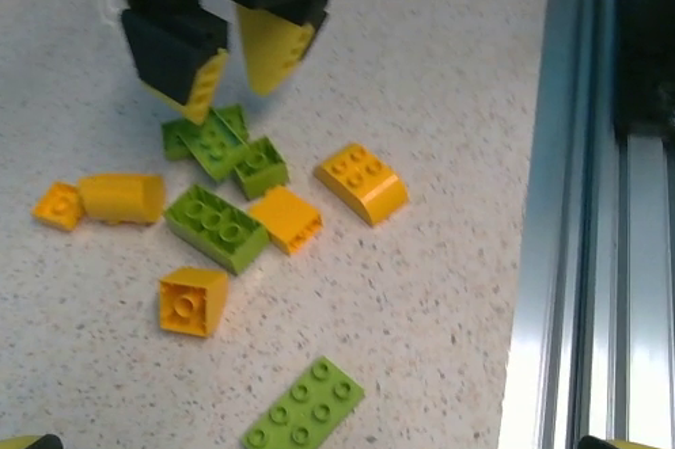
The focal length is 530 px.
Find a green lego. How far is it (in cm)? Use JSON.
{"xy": [262, 171], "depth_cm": 35.4}
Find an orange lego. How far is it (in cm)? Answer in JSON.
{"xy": [353, 172], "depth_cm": 34.7}
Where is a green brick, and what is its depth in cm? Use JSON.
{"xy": [322, 396], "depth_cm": 28.1}
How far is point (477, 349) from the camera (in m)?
0.294
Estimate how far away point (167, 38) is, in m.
0.272
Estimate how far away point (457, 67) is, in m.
0.415
